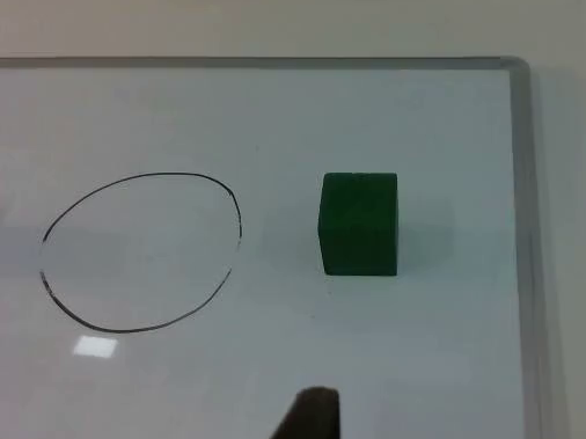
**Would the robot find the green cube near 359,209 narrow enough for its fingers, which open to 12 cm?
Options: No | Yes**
Yes

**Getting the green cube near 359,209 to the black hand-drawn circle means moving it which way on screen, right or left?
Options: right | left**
left

